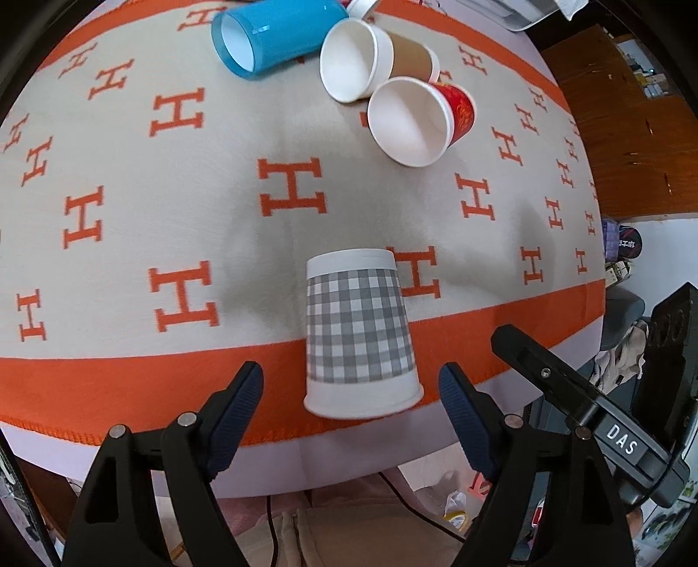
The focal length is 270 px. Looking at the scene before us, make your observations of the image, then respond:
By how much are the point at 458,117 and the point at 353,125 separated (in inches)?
3.38

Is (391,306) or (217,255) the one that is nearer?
(391,306)

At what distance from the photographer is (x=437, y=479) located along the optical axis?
1187mm

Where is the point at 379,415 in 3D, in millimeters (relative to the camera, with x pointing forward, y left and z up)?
(126, -16, -61)

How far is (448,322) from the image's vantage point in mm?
225

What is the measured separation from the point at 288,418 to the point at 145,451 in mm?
136

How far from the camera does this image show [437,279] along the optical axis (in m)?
0.219

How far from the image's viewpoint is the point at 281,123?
0.171m

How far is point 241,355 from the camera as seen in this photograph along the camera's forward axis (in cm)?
17.2

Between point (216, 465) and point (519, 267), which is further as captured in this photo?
point (519, 267)

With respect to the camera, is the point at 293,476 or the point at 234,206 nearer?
the point at 234,206

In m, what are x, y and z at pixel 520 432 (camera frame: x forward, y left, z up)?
(0.063, -0.054, -0.043)

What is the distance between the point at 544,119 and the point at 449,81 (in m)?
0.238

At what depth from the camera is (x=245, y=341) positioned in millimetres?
173

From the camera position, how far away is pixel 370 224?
198mm

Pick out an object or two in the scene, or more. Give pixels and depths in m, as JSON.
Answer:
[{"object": "grey-and-white checked paper cup", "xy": [358, 332], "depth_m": 0.133}, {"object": "blanket", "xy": [131, 196], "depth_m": 0.138}]

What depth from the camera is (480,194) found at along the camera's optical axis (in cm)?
23.4

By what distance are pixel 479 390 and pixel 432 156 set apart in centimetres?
22.6
